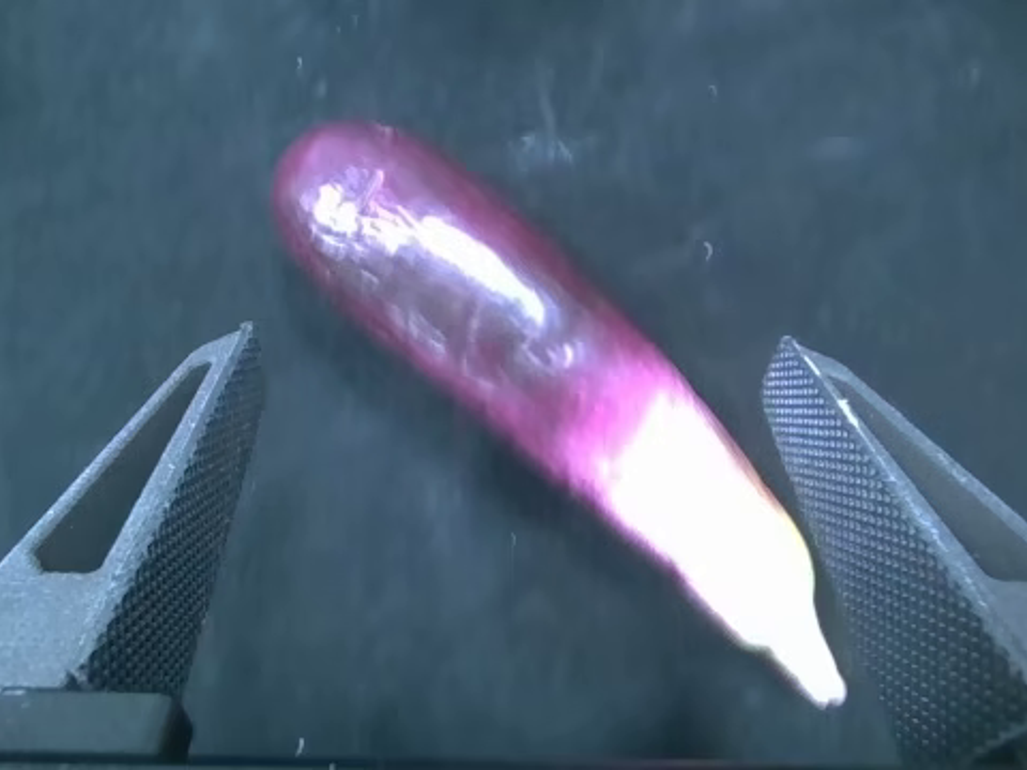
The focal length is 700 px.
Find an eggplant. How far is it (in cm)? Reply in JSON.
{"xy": [458, 287], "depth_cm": 14.5}
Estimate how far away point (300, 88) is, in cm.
19.3
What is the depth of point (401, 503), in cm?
18.2
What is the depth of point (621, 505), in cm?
14.2
